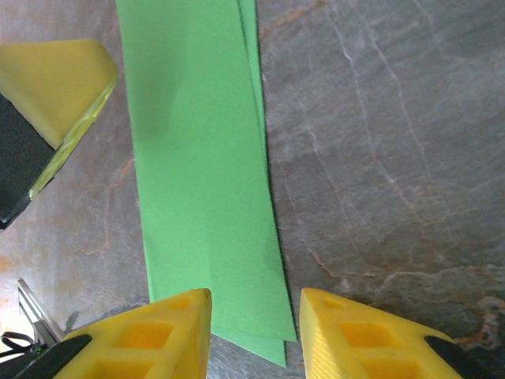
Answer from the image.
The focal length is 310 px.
Aligning with the green sheet at column 192, row 61. Lateral correction? Vertical correction?
Translate 2.8 centimeters left and 6.3 centimeters up.

How far forward of the tool tip is the green sheet at column 192, row 61, along the tool axis?
7.7 centimeters forward.

